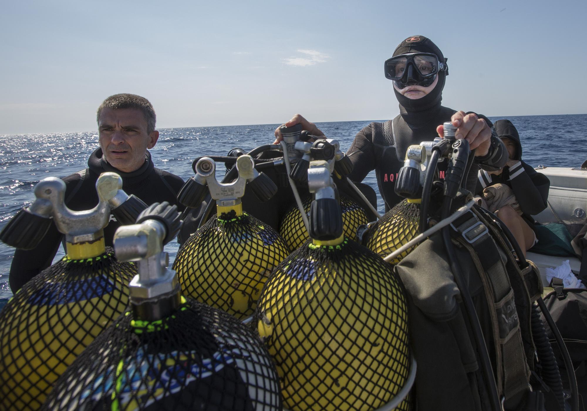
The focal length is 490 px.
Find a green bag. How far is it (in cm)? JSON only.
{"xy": [553, 240], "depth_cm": 213.8}
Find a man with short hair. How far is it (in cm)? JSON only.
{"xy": [116, 158], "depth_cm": 161.8}
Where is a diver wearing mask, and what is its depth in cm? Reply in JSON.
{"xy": [416, 120], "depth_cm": 172.4}
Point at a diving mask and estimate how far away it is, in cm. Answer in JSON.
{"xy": [414, 68], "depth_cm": 164.5}
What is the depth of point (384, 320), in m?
0.795
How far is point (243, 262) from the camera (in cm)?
90.8
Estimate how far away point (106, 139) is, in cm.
159.4
